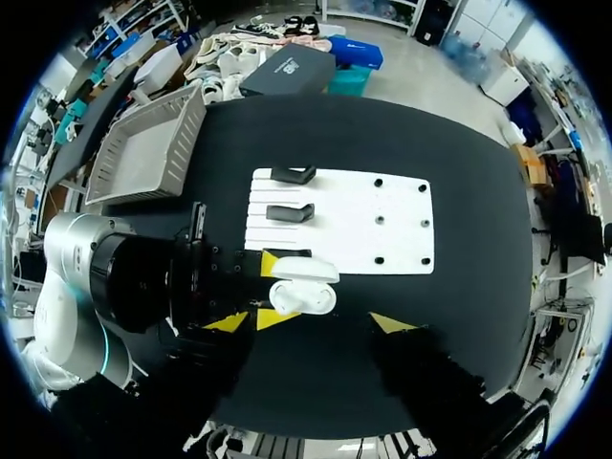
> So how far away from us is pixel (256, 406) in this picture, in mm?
271 millimeters or so.
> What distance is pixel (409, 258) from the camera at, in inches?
Roughly 11.2 inches.
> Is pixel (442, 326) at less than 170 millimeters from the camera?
Nope.
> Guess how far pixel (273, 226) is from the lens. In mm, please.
That's 298 millimeters.
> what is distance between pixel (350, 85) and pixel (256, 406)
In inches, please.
They're about 54.3 inches apart.
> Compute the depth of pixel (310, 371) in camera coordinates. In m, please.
I'd say 0.278 meters.
